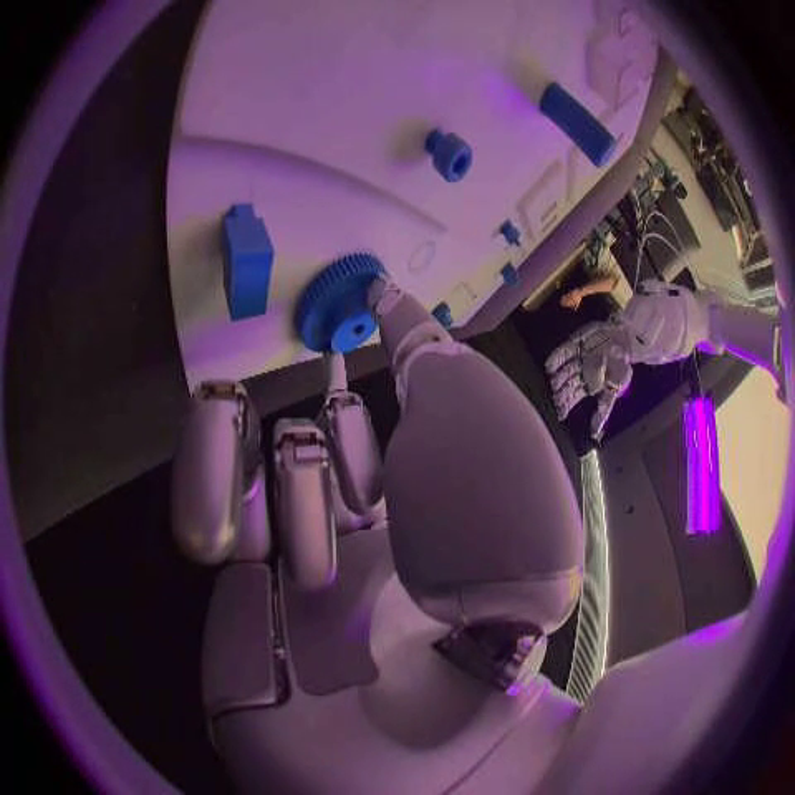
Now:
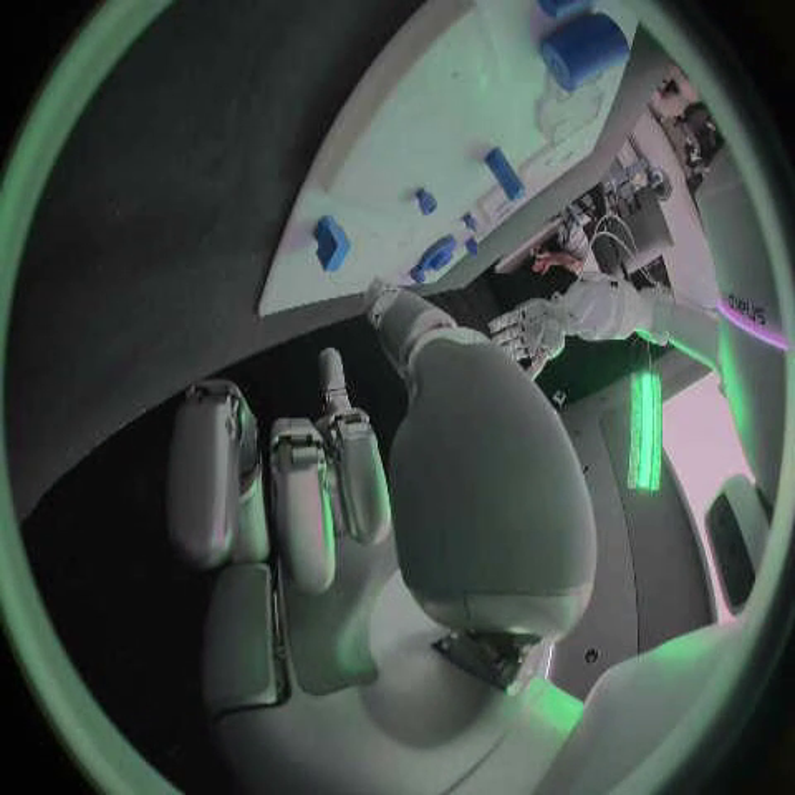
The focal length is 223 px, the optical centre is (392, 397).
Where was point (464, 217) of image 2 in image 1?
[503, 228]
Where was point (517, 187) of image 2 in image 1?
[600, 142]
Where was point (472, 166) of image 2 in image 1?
[521, 118]
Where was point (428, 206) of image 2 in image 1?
[451, 160]
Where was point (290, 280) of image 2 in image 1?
[223, 340]
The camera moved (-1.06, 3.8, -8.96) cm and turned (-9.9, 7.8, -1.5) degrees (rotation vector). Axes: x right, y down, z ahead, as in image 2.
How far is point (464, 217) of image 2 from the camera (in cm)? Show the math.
Same point in image 1: (503, 228)
Lens distortion: too large to triangulate
Depth by eye ≈ 24.3 cm
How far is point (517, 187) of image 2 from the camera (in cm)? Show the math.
Same point in image 1: (600, 142)
Lens distortion: too large to triangulate
Depth by eye ≈ 12.8 cm
